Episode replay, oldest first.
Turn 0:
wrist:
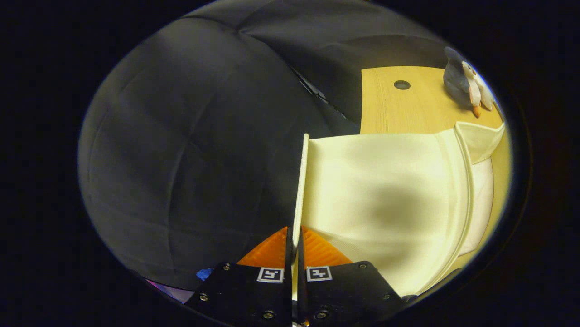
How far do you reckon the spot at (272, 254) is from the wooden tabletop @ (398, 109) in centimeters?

about 46.1 cm

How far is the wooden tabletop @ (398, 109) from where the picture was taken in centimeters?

about 31.0 cm

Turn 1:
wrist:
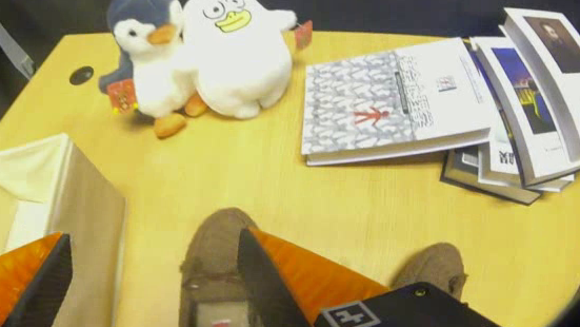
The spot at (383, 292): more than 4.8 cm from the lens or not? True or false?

true

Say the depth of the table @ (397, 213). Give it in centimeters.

about 43.3 cm

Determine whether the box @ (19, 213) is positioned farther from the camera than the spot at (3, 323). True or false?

true

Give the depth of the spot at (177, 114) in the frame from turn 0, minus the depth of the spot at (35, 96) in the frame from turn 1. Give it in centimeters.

-21.3 cm

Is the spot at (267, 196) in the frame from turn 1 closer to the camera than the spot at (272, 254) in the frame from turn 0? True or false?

false

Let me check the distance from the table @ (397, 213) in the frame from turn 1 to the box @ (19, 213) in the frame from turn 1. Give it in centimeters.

about 53.4 cm

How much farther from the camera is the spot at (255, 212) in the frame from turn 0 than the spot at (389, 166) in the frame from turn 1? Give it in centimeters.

12.4 cm

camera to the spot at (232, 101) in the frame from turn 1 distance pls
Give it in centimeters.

about 46.7 cm

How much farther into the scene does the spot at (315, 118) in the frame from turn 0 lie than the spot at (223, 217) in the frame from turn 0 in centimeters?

about 29.3 cm

